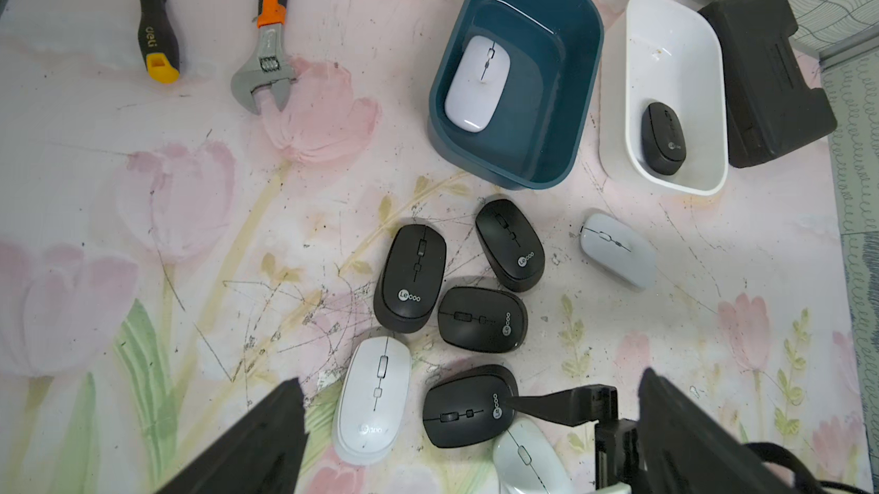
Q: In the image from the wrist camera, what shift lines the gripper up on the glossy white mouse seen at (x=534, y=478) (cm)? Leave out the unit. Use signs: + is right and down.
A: [5.9, 28.9]
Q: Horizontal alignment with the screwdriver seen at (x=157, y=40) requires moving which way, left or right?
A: left
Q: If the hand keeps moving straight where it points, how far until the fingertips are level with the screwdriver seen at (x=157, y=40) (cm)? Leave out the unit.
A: 26.2
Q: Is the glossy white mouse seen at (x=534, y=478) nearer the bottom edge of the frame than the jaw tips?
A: yes
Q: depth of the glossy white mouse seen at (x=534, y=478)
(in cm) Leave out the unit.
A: 33.9
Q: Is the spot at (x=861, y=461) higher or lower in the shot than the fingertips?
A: lower
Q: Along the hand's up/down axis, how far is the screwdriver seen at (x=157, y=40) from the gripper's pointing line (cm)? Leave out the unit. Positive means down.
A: -6.7
